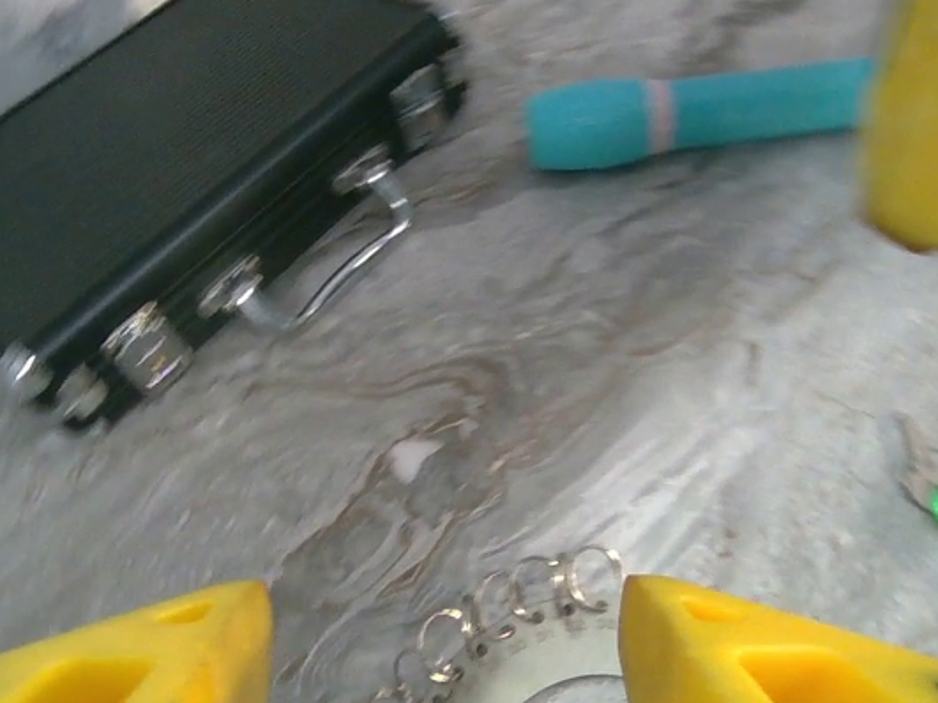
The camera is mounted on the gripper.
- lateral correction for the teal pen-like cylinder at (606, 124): Right
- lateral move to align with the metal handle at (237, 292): Left 99 millimeters
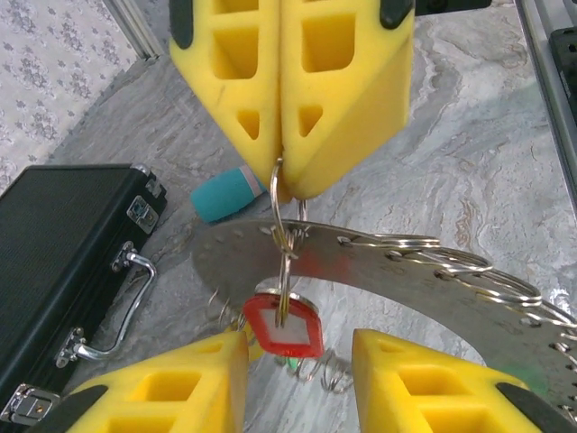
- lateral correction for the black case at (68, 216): Left
